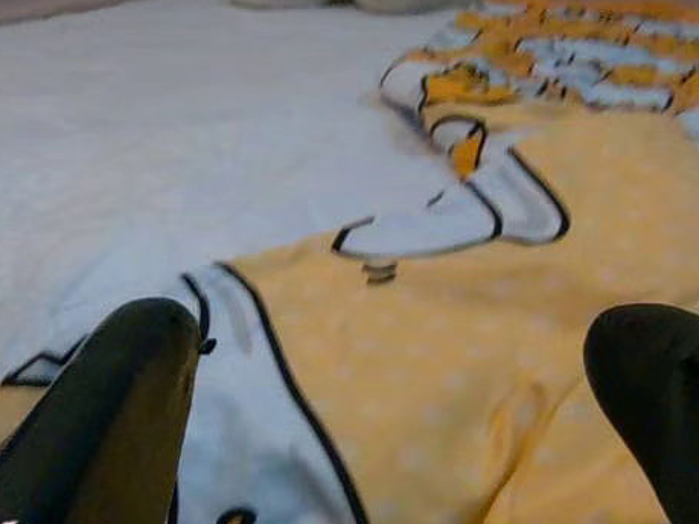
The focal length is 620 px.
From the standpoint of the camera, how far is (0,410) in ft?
1.116

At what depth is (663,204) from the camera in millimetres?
379

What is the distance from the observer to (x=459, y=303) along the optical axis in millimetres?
360

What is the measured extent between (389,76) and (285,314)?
0.416 metres

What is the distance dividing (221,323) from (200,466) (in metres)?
0.090

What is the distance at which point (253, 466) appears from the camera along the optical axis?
29.7 cm

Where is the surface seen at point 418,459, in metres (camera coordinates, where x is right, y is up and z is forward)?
(0.033, -0.094, 0.292)

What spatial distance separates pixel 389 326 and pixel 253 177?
0.277 metres

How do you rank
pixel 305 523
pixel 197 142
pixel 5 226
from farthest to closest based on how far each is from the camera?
pixel 197 142 > pixel 5 226 > pixel 305 523

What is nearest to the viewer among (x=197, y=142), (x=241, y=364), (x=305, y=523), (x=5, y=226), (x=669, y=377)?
(x=669, y=377)

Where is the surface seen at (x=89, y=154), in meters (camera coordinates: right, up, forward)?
(-0.270, 0.111, 0.642)

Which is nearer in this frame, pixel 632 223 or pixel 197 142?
pixel 632 223

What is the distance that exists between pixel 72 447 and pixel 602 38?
1063 millimetres

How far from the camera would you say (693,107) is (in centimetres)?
67.7

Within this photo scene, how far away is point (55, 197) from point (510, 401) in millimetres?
447

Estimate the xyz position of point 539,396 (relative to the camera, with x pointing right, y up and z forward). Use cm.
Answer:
(9.5, -6.8, 30.6)

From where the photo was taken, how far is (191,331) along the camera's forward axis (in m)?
0.101

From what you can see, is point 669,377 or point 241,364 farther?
point 241,364

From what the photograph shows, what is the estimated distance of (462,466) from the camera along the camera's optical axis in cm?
28.7

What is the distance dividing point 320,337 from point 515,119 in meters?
0.297

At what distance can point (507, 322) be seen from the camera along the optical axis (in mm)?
343

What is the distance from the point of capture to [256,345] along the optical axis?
0.349m

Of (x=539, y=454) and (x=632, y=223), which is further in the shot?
(x=632, y=223)
